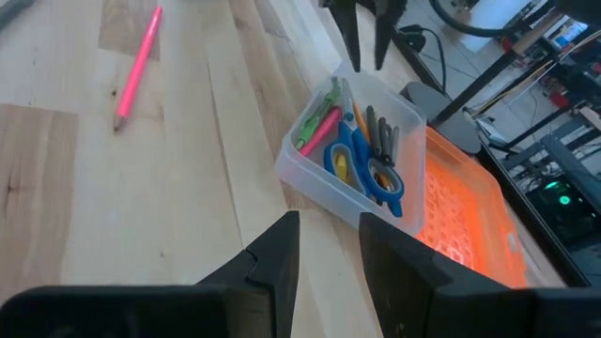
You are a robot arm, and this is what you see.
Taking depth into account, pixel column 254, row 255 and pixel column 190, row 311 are 3.6 cm apart.
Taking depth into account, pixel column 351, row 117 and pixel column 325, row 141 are 4.6 cm apart.
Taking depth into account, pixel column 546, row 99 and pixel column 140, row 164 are 391.4 cm apart.
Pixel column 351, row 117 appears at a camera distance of 32.8 cm.
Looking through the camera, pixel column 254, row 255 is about 7.1 cm away.
